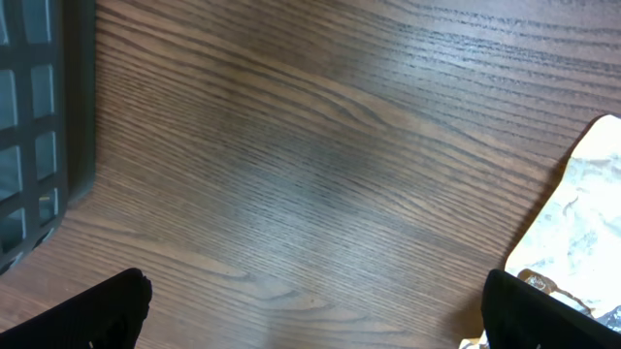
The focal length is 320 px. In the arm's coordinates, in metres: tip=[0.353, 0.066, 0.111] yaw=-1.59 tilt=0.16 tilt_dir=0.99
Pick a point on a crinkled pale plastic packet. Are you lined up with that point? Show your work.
Crinkled pale plastic packet: at (566, 255)
Spot straight below the gripper: (334, 163)
Offset right in the image ≈ 0.146 m
Offset up in the image ≈ -0.049 m
Image right, in the arm's axes = (cos(yaw), sin(yaw)) = (cos(-1.59), sin(-1.59)) = (-0.019, -1.000)
Image up, in the arm's axes = (-sin(yaw), cos(yaw)) = (1.000, -0.019)
Move = offset right × image right + offset up × image up = 0.146 × (-0.019, -1.000) + (-0.049) × (1.000, -0.019) = (-0.052, -0.145) m
Goal = tip + move = (0.353, 0.066) + (-0.052, -0.145) = (0.301, -0.079) m
Distance to move = √((-0.052)² + (-0.145)²) = 0.154 m
Lined up (within 0.02 m)? 0.154 ≥ 0.02, so no
